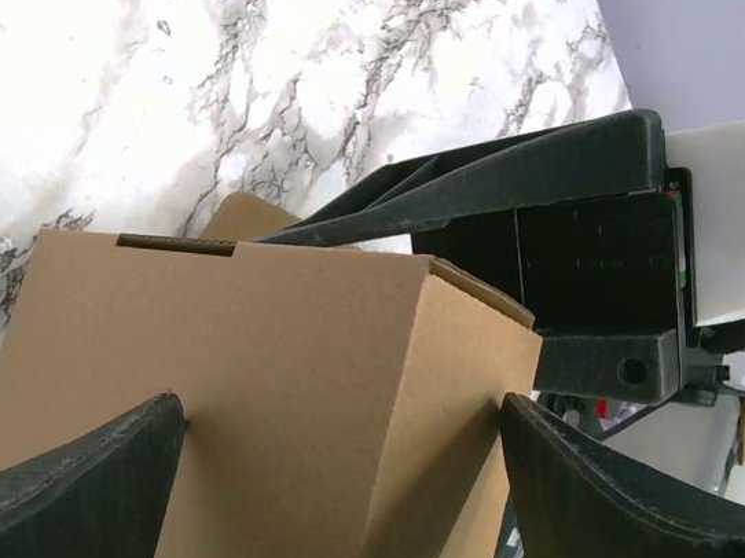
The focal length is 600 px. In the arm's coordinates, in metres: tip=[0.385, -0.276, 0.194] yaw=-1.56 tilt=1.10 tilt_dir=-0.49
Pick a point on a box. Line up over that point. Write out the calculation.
Box: pixel (340, 358)
Spot straight below the gripper: (339, 406)
Error right in the picture ≈ -0.015 m
Error up in the picture ≈ 0.012 m
Picture right, in the arm's axes = (cos(yaw), sin(yaw)) = (cos(-1.56), sin(-1.56)) = (0.011, -1.000)
Picture up, in the arm's axes = (-sin(yaw), cos(yaw)) = (1.000, 0.011)
Move = error right · picture right + error up · picture up = -0.015 · (0.011, -1.000) + 0.012 · (1.000, 0.011) = (0.012, 0.015) m
New position = tip + move = (0.385, -0.276) + (0.012, 0.015) = (0.397, -0.261) m
Distance to move = √(0.012² + 0.015²) = 0.019 m
Already lined up (within 0.02 m)? 0.019 < 0.02, so yes
